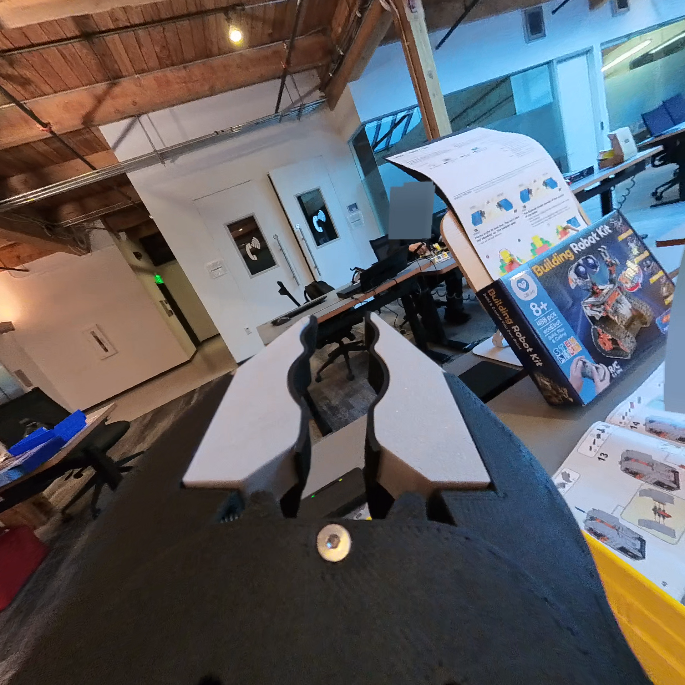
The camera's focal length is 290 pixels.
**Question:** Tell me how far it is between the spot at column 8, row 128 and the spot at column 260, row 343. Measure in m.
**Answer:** Approx. 3.35 m

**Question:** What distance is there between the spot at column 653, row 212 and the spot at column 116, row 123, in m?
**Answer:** Approx. 6.49 m

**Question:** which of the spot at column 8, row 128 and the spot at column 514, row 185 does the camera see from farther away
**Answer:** The spot at column 8, row 128

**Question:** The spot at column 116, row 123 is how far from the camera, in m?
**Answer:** Approx. 3.52 m

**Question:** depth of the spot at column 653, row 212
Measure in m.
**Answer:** Approx. 3.34 m

